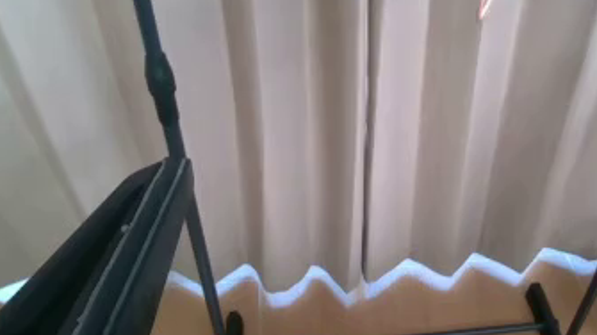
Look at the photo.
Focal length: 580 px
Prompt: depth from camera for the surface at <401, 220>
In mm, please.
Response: Roughly 1377 mm from the viewpoint.

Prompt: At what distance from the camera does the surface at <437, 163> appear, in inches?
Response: About 49.3 in from the camera.

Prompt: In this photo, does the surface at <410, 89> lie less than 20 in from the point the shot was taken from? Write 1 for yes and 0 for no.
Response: 0

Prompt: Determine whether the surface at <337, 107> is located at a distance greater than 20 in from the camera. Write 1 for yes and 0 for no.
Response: 1

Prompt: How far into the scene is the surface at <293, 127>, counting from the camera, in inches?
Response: It's 45.9 in away.

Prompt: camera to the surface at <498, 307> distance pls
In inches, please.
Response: It's about 56.1 in away.

